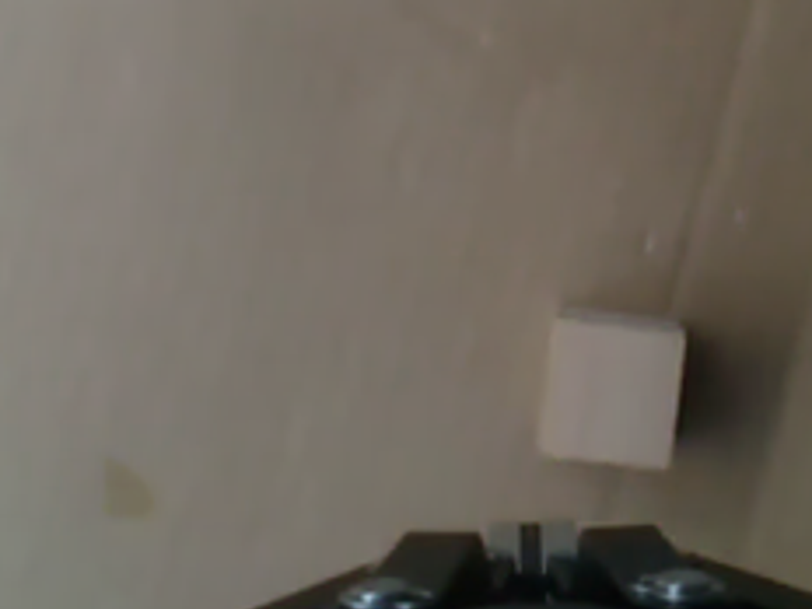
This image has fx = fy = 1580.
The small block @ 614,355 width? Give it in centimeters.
2.9cm.
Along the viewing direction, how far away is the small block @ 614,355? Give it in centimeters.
34.8cm.
